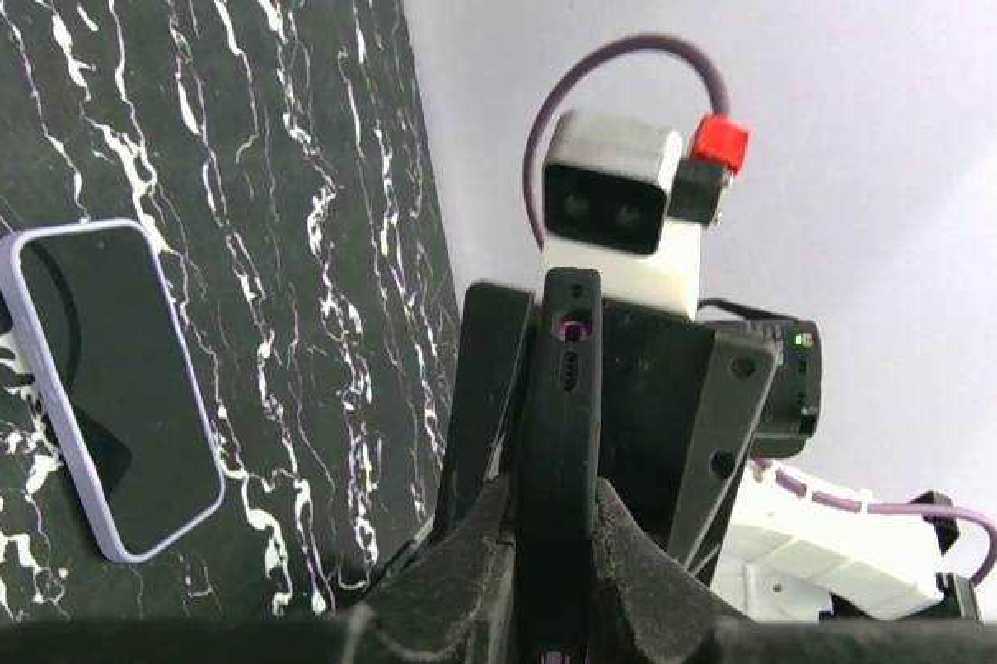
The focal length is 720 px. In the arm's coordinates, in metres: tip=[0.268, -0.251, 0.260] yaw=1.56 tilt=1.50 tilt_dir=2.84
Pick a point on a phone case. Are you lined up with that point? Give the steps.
Phone case: at (10, 280)
Going straight down, the gripper lands: left of the picture
Gap right in the picture ≈ 0.042 m
Gap up in the picture ≈ 0.109 m
Picture right, in the arm's axes = (cos(yaw), sin(yaw)) = (cos(1.56), sin(1.56)) = (0.011, 1.000)
Picture up, in the arm's axes = (-sin(yaw), cos(yaw)) = (-1.000, 0.011)
Move = gap right · picture right + gap up · picture up = 0.042 · (0.011, 1.000) + 0.109 · (-1.000, 0.011) = (-0.109, 0.043) m
Target = tip + move = (0.268, -0.251) + (-0.109, 0.043) = (0.159, -0.208) m
Length of the move = √((-0.109)² + 0.043²) = 0.117 m
Lined up (within 0.02 m)? 0.117 ≥ 0.02, so no
